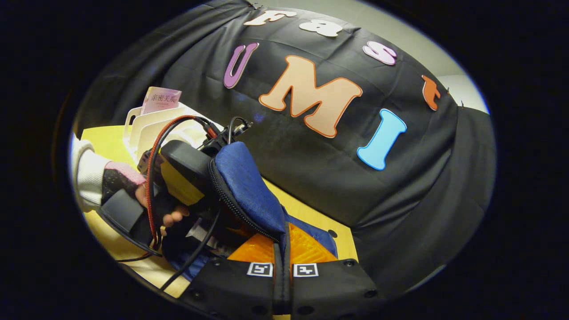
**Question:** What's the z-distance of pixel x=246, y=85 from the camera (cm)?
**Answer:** 55.4

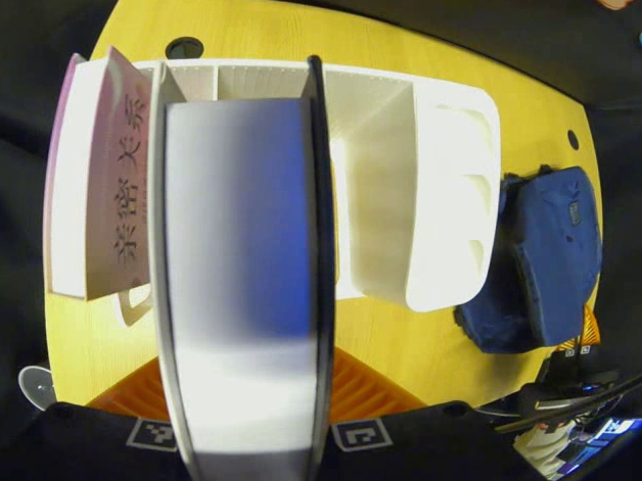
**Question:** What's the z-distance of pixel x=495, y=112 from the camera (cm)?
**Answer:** 26.7

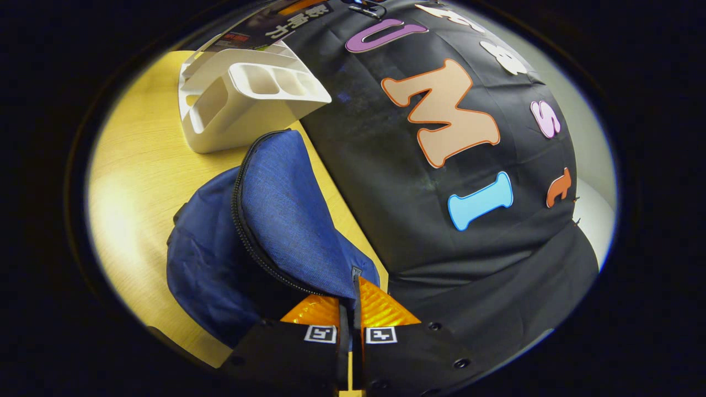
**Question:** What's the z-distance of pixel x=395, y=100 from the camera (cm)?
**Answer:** 45.9

